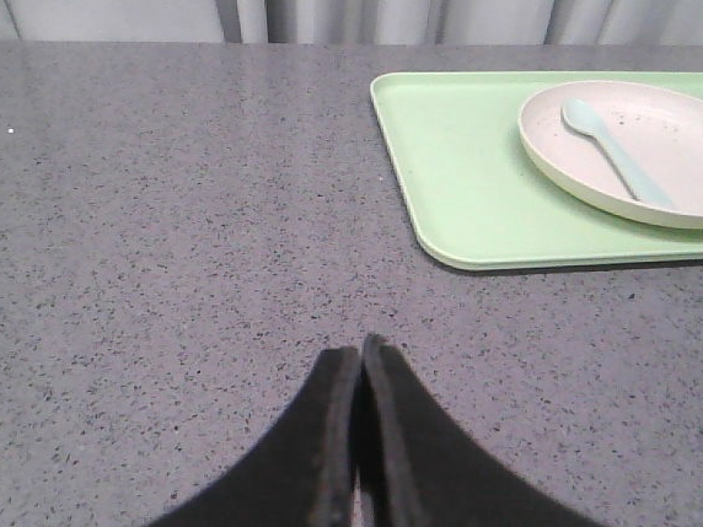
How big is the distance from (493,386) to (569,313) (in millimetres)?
76

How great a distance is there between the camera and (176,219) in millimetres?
398

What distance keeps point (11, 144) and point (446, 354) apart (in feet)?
1.180

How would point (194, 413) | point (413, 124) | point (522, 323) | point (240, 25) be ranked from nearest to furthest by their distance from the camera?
point (194, 413), point (522, 323), point (413, 124), point (240, 25)

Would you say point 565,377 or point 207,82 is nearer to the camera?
point 565,377

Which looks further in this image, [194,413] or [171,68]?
[171,68]

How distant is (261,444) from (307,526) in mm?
22

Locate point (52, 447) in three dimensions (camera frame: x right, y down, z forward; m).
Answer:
(-0.133, 0.082, 0.274)

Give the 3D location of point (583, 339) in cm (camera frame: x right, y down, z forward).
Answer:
(12.9, 4.2, 33.7)

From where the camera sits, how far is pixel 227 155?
1.509 ft

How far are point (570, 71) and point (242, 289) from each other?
0.404 metres

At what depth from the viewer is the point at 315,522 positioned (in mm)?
63

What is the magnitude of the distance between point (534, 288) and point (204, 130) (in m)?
0.285

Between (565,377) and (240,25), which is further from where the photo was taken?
(240,25)

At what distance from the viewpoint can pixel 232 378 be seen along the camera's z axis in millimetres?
306

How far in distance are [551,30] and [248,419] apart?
581mm

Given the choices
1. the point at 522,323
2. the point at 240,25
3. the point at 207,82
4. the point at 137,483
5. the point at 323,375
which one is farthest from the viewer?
the point at 240,25

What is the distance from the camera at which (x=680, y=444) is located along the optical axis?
0.952 feet

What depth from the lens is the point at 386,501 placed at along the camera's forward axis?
0.253 feet

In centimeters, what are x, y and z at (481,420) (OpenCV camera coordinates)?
(6.3, 7.6, 29.5)

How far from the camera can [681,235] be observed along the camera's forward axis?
0.408m

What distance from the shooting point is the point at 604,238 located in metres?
0.402

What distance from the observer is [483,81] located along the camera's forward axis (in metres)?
0.568
